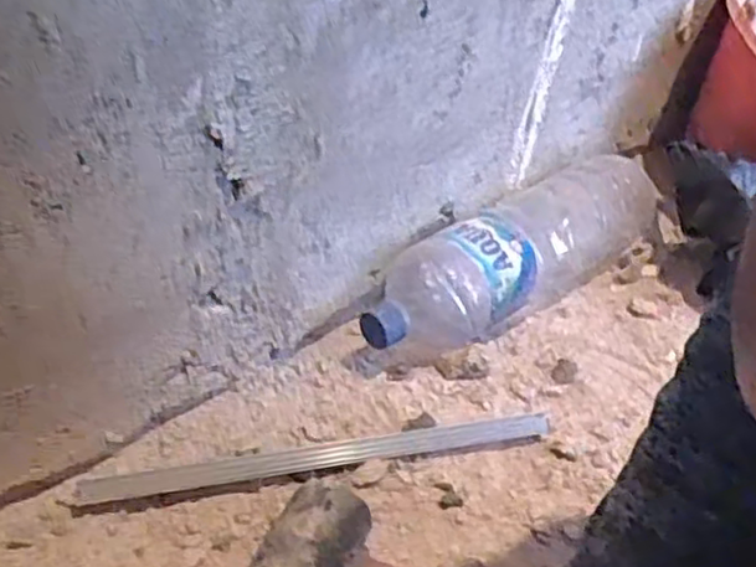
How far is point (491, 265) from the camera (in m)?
0.688
